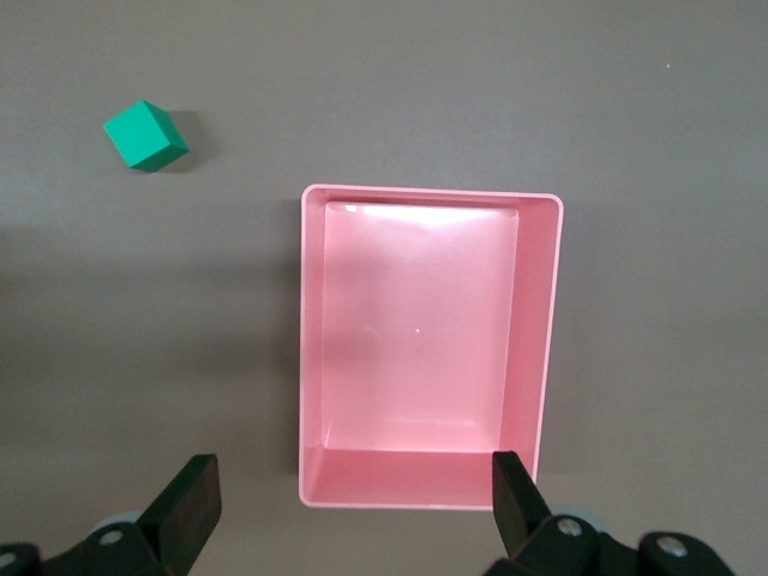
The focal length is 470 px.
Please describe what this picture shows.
The picture shows a plain grey surface with an open container and a small block on it, viewed from above, with dark gripper fingers at the lower edge.
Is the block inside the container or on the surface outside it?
The block is on the surface outside the container.
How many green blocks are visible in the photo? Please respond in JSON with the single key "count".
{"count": 1}
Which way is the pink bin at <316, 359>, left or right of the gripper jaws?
left
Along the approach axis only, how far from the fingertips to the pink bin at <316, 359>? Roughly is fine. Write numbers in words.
thirty-four centimetres
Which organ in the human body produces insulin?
The pancreas
